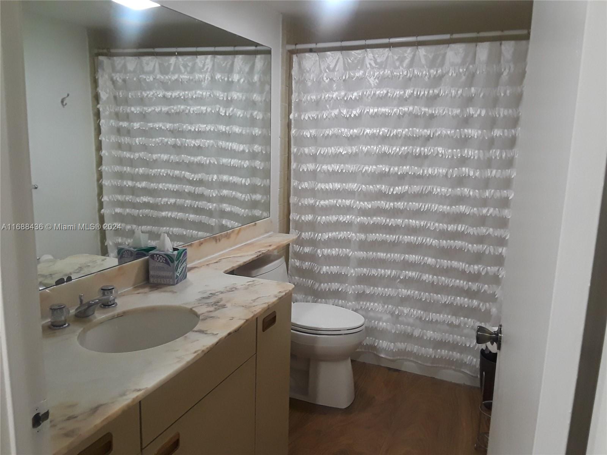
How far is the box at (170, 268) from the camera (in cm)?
195.4
